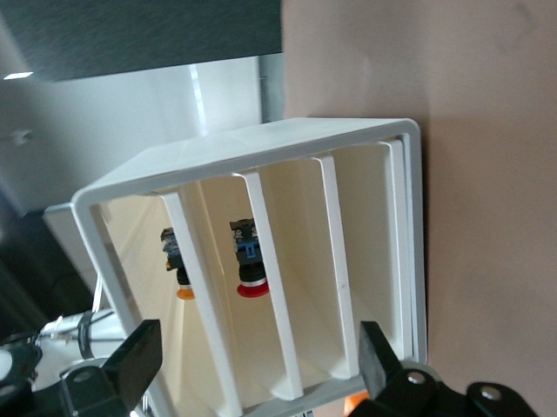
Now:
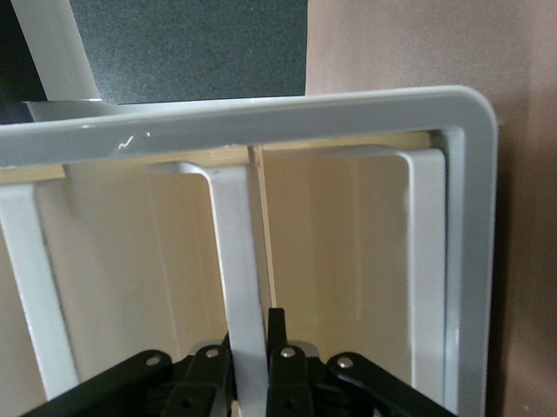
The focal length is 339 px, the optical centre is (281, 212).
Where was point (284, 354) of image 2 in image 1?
on the gripper
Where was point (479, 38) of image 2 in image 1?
[410, 92]
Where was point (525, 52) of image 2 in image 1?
[426, 104]
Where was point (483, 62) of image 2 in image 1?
[413, 102]
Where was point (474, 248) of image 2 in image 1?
[415, 175]
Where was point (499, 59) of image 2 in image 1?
[418, 103]
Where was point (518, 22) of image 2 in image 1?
[423, 92]
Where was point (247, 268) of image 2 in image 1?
[337, 193]
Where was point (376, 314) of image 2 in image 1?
[374, 214]
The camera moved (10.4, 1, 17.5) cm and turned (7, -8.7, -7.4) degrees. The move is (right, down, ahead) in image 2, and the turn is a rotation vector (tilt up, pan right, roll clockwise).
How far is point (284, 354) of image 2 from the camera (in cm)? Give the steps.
Match in image 1: it moves with the camera, so can't triangulate
Estimated depth: about 11.9 cm
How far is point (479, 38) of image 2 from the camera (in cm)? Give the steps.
Match in image 1: (410, 92)
Lens distortion: small
Without the rotation = (410, 92) rotated by (-7, 8.7, 7.4) degrees = (480, 151)
Shift in y = 151 - 38 = 113 px
Pixels from centre = 151 - 212 = -61 px
Depth = (focal length * move down - pixels from centre * move ahead) / shift = (339 * 1 - (-61) * 17.5) / 113 = (339 - (-1067.5)) / 113 = 1406.5 / 113 = 12.4 cm
